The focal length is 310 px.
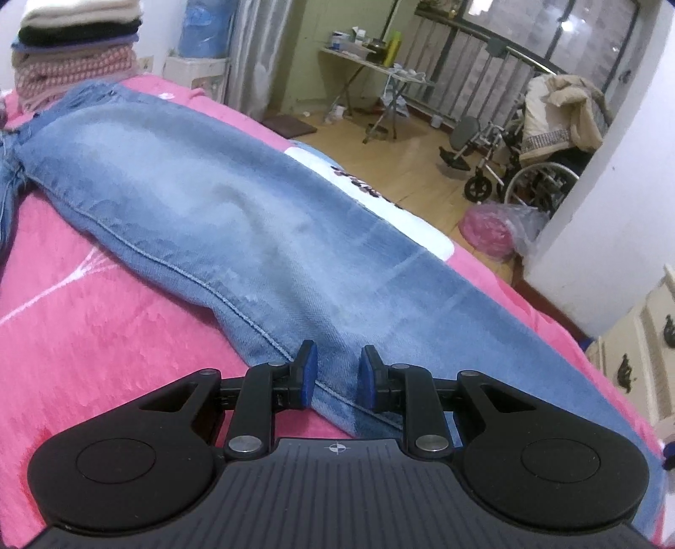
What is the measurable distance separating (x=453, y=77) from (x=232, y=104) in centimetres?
191.7

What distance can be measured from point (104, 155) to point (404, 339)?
25.6 cm

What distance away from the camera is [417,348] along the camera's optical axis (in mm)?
168

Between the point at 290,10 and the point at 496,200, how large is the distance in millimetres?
1437

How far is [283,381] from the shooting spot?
0.097 metres

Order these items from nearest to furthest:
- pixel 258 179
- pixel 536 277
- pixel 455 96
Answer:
pixel 258 179
pixel 536 277
pixel 455 96

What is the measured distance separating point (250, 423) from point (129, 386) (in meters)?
0.087

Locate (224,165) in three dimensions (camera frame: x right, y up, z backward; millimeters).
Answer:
(-92, 90, -233)

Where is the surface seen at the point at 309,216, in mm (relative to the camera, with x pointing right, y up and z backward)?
(-21, 43, -220)

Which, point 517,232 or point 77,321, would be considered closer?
point 77,321

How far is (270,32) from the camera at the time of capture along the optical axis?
1118mm

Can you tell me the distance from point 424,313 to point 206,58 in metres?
1.576

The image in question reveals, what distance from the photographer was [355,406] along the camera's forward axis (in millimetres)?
141

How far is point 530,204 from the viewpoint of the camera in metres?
1.310

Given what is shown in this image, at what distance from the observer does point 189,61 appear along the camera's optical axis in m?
1.098

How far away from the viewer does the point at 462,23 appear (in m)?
1.870

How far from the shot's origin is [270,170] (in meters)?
0.240

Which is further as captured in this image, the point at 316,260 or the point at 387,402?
the point at 316,260

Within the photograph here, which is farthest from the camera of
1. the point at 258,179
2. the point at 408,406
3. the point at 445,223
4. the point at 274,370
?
the point at 445,223

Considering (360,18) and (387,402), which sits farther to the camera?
(360,18)

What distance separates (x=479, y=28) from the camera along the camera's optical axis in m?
1.817

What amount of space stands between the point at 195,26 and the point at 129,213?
4.835 feet

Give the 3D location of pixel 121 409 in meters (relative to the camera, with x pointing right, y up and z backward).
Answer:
(-0.056, -0.034, -0.063)
